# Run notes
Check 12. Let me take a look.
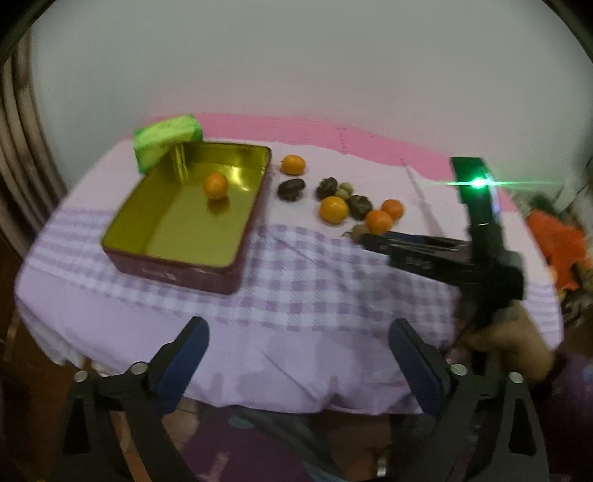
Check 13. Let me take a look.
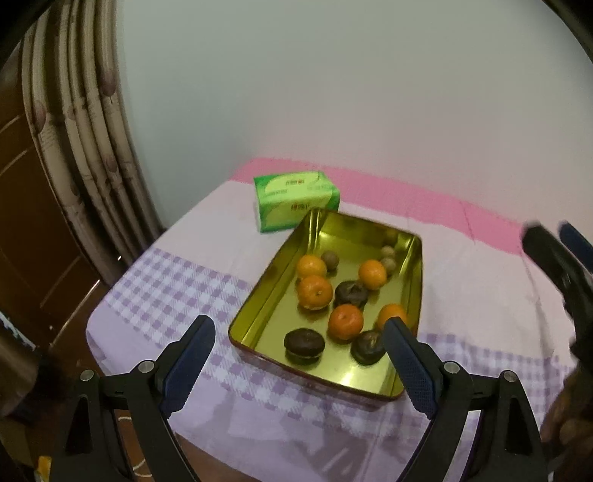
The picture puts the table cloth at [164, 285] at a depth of 30.2 cm.
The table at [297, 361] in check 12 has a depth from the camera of 20.0 cm.
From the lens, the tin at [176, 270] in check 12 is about 20.5 cm away.
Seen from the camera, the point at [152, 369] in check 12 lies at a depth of 6.1 cm.
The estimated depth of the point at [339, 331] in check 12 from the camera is 22.4 cm.
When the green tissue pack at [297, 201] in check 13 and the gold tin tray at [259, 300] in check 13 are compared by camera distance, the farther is the green tissue pack.
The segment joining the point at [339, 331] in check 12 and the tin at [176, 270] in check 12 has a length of 17.5 cm.
